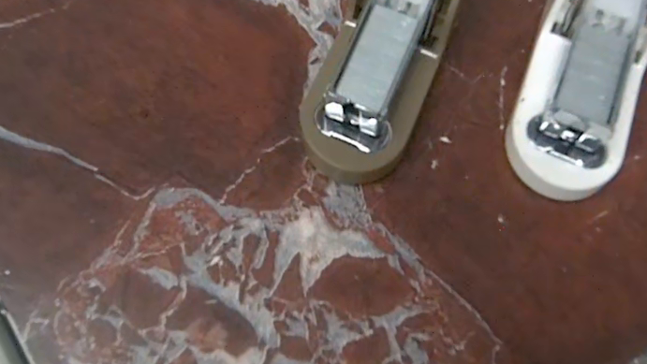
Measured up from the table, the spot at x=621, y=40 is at 1.8 centimetres.
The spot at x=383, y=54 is 1.8 centimetres above the table.
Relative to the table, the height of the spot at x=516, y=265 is 0.0 centimetres.
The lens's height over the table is 14.8 centimetres.
